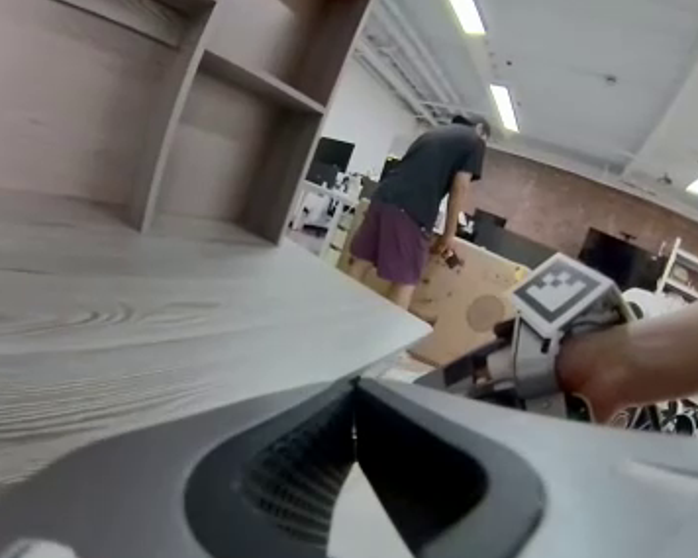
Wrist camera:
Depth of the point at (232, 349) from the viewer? 23.4 cm.
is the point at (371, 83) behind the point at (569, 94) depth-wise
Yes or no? Yes.
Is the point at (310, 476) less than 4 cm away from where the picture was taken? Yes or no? No.
